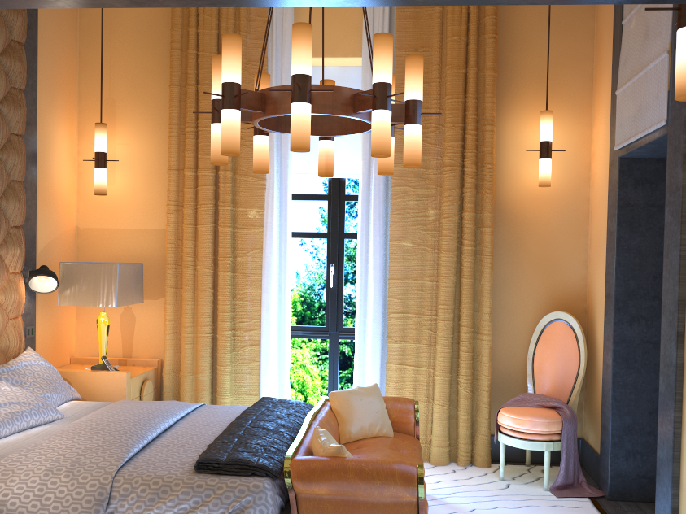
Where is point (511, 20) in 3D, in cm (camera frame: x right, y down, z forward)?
(124, -174, 536)

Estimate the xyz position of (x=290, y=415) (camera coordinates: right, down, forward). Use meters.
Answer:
(-0.30, 0.91, 4.08)

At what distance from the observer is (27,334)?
4.81m

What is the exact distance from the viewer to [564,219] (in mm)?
5314

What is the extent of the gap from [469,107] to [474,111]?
0.05 metres

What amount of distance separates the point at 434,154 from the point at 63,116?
9.06 ft

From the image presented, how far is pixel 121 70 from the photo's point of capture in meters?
5.62

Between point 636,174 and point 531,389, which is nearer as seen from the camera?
point 636,174

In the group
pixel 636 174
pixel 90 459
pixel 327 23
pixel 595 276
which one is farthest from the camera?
pixel 327 23

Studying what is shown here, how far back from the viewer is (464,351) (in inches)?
203

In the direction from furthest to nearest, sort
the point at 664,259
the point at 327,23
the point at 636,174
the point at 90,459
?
the point at 327,23 → the point at 636,174 → the point at 664,259 → the point at 90,459

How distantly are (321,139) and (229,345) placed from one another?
1988mm

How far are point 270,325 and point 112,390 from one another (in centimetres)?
119

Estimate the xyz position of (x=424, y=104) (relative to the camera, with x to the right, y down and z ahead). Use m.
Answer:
(0.59, -1.10, 5.26)

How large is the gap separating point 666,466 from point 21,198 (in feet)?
13.4

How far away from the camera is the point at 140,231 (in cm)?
560

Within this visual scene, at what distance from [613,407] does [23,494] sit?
11.1 ft

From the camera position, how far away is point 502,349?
535cm

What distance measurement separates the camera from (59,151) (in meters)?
5.38

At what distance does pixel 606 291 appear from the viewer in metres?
4.66

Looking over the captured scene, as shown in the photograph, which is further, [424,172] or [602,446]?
[424,172]

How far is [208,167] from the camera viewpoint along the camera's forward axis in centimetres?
533

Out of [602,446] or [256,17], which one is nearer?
[602,446]
